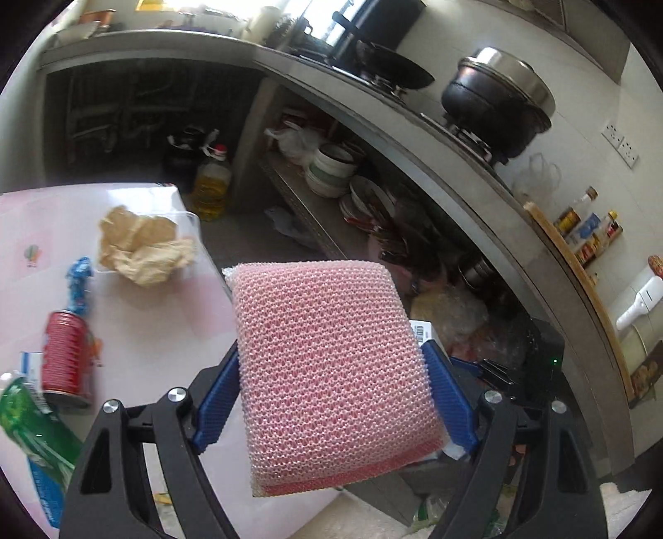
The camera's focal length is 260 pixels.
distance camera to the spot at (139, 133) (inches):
34.5
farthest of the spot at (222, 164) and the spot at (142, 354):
spot at (222, 164)
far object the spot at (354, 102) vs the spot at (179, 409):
spot at (354, 102)
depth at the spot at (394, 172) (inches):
39.5
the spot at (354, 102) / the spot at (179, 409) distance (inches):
23.6
